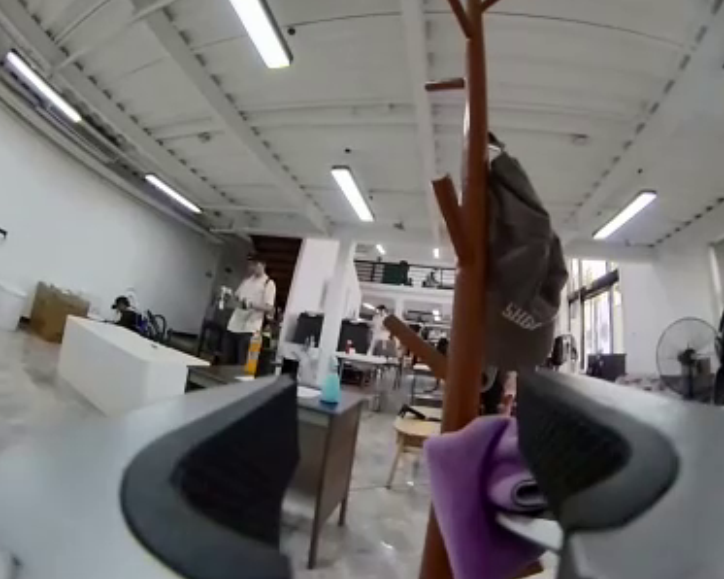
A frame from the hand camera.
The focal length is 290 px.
Query: depth from camera for the surface at (480, 6)
Measure in meters. Number only.
Result: 0.35
Query: What is the depth value of the pole located at (468, 327) (meters)? Number only.
Result: 0.26
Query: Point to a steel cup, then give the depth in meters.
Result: not found
Query: farther from camera: the surface at (299, 0) or the surface at (420, 171)?
Result: surface at (420, 171)
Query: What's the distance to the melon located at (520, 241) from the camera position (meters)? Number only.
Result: no melon in view
